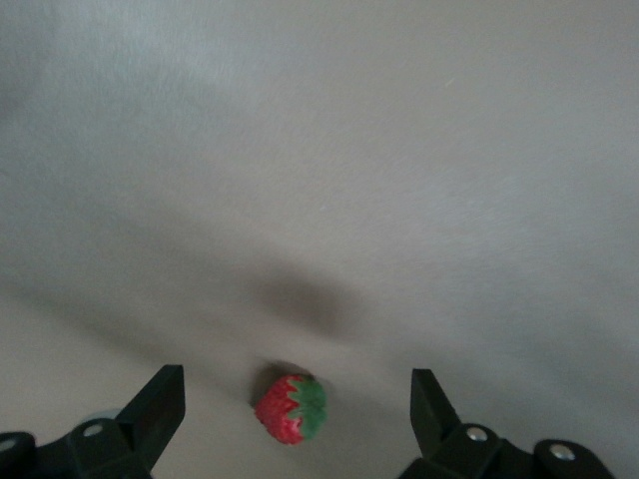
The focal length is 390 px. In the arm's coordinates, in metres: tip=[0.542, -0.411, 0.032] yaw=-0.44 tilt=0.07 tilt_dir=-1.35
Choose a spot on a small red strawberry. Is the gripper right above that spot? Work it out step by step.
Small red strawberry: pixel (292, 411)
Spot straight below the gripper: (299, 354)
Error right in the picture ≈ -0.004 m
Error up in the picture ≈ -0.023 m
Picture right, in the arm's axes = (cos(yaw), sin(yaw)) = (cos(-0.44), sin(-0.44)) = (0.905, -0.426)
Picture up, in the arm's axes = (-sin(yaw), cos(yaw)) = (0.426, 0.905)
Move = error right × picture right + error up × picture up = -0.004 × (0.905, -0.426) + (-0.023) × (0.426, 0.905) = (-0.013, -0.019) m
New position = tip + move = (0.542, -0.411) + (-0.013, -0.019) = (0.529, -0.430) m
Distance to move = √((-0.013)² + (-0.019)²) = 0.023 m
Lined up (within 0.02 m)? 0.023 ≥ 0.02, so no
